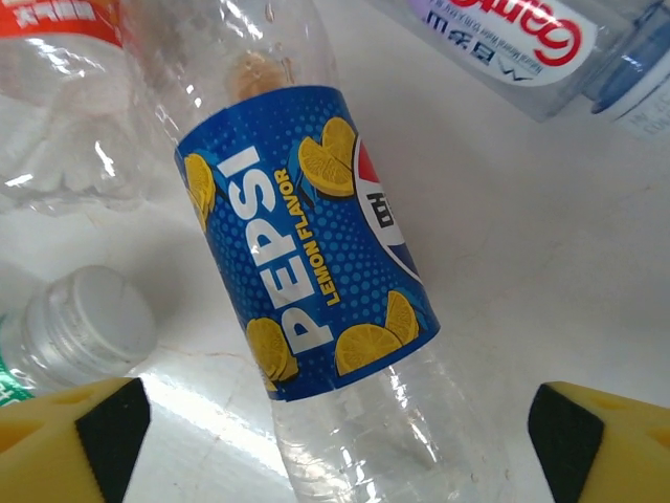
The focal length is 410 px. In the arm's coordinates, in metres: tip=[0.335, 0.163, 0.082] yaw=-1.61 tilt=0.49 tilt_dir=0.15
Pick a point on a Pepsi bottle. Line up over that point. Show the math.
Pepsi bottle: at (314, 283)
Going straight down, the gripper lands at: (341, 387)
Offset right in the picture ≈ -0.007 m
Offset up in the picture ≈ 0.026 m
Picture right, in the arm's axes = (cos(yaw), sin(yaw)) = (cos(-1.61), sin(-1.61)) = (-0.039, -0.999)
Picture up, in the arm's axes = (-sin(yaw), cos(yaw)) = (0.999, -0.039)
Move = offset right * picture right + offset up * picture up = -0.007 * (-0.039, -0.999) + 0.026 * (0.999, -0.039) = (0.026, 0.006) m
Target = tip + move = (0.335, 0.163) + (0.026, 0.006) = (0.361, 0.169) m
Distance to move = sqrt(0.026^2 + 0.006^2) = 0.027 m
Already lined up (within 0.02 m)? 0.027 >= 0.02, so no
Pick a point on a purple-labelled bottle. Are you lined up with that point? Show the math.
Purple-labelled bottle: at (503, 36)
Going straight down, the gripper lands at: (341, 387)
Offset right in the picture ≈ 0.042 m
Offset up in the picture ≈ 0.095 m
Picture right, in the arm's axes = (cos(yaw), sin(yaw)) = (cos(-1.61), sin(-1.61)) = (-0.039, -0.999)
Picture up, in the arm's axes = (-sin(yaw), cos(yaw)) = (0.999, -0.039)
Move = offset right * picture right + offset up * picture up = 0.042 * (-0.039, -0.999) + 0.095 * (0.999, -0.039) = (0.093, -0.046) m
Target = tip + move = (0.335, 0.163) + (0.093, -0.046) = (0.428, 0.117) m
Distance to move = sqrt(0.093^2 + (-0.046)^2) = 0.104 m
Lined up (within 0.02 m)? 0.104 >= 0.02, so no
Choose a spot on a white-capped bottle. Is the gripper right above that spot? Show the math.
White-capped bottle: at (84, 320)
Going straight down, the gripper lands at: (341, 387)
Offset right in the picture ≈ -0.086 m
Offset up in the picture ≈ 0.012 m
Picture right, in the arm's axes = (cos(yaw), sin(yaw)) = (cos(-1.61), sin(-1.61)) = (-0.039, -0.999)
Picture up, in the arm's axes = (-sin(yaw), cos(yaw)) = (0.999, -0.039)
Move = offset right * picture right + offset up * picture up = -0.086 * (-0.039, -0.999) + 0.012 * (0.999, -0.039) = (0.015, 0.085) m
Target = tip + move = (0.335, 0.163) + (0.015, 0.085) = (0.350, 0.248) m
Distance to move = sqrt(0.015^2 + 0.085^2) = 0.086 m
Lined up (within 0.02 m)? 0.086 >= 0.02, so no
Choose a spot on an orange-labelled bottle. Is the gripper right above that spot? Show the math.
Orange-labelled bottle: at (63, 21)
Going straight down, the gripper lands at: (341, 387)
Offset right in the picture ≈ -0.083 m
Offset up in the picture ≈ 0.100 m
Picture right, in the arm's axes = (cos(yaw), sin(yaw)) = (cos(-1.61), sin(-1.61)) = (-0.039, -0.999)
Picture up, in the arm's axes = (-sin(yaw), cos(yaw)) = (0.999, -0.039)
Move = offset right * picture right + offset up * picture up = -0.083 * (-0.039, -0.999) + 0.100 * (0.999, -0.039) = (0.103, 0.079) m
Target = tip + move = (0.335, 0.163) + (0.103, 0.079) = (0.438, 0.242) m
Distance to move = sqrt(0.103^2 + 0.079^2) = 0.130 m
Lined up (within 0.02 m)? 0.130 >= 0.02, so no
